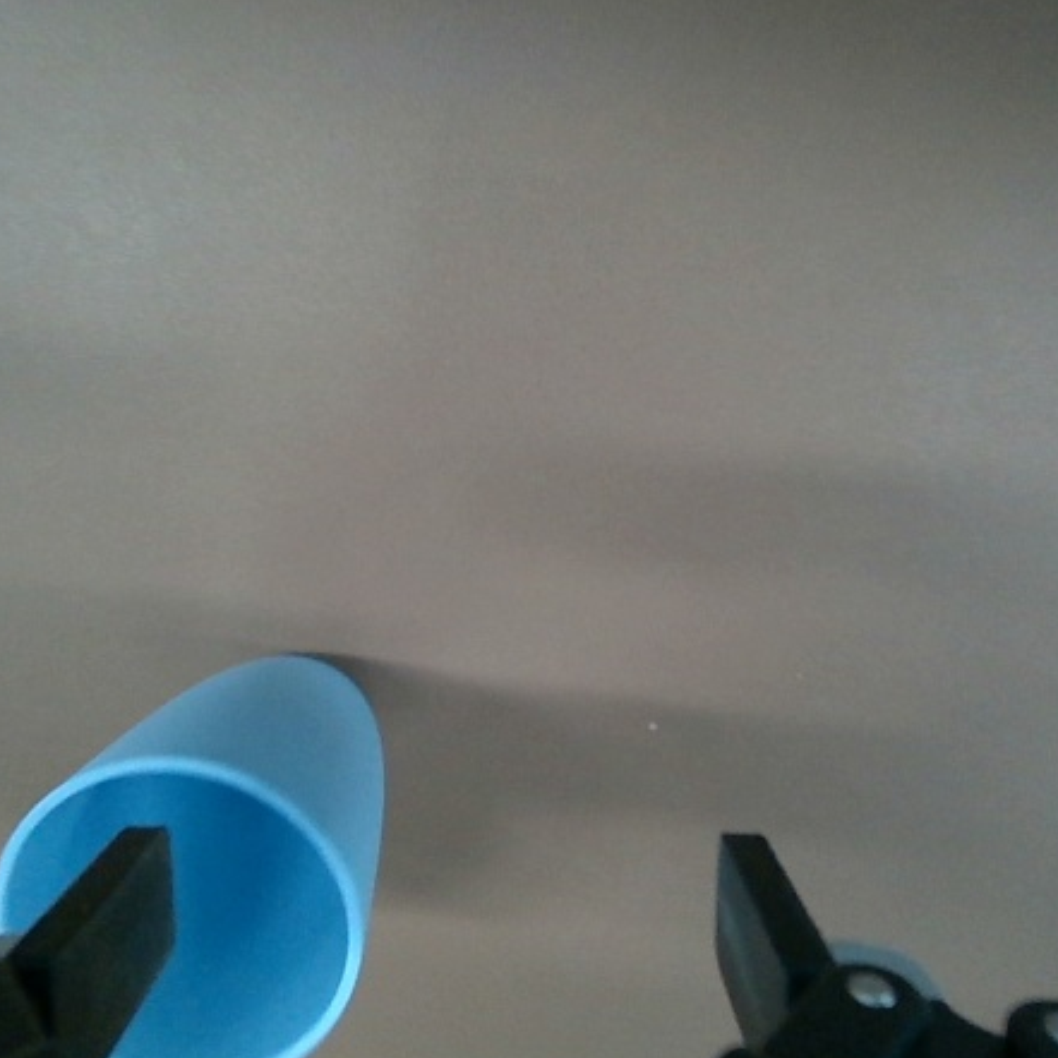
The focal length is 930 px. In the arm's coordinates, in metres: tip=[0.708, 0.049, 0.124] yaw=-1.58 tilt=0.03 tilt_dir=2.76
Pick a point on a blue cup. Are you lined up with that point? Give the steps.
Blue cup: at (260, 764)
Spot straight below the gripper: (481, 647)
Error right in the picture ≈ -0.045 m
Error up in the picture ≈ 0.001 m
Picture right, in the arm's axes = (cos(yaw), sin(yaw)) = (cos(-1.58), sin(-1.58)) = (-0.009, -1.000)
Picture up, in the arm's axes = (-sin(yaw), cos(yaw)) = (1.000, -0.009)
Move = error right · picture right + error up · picture up = -0.045 · (-0.009, -1.000) + 0.001 · (1.000, -0.009) = (0.001, 0.045) m
New position = tip + move = (0.708, 0.049) + (0.001, 0.045) = (0.709, 0.094) m
Distance to move = √(0.001² + 0.045²) = 0.045 m
Lined up (within 0.02 m)? 0.045 ≥ 0.02, so no
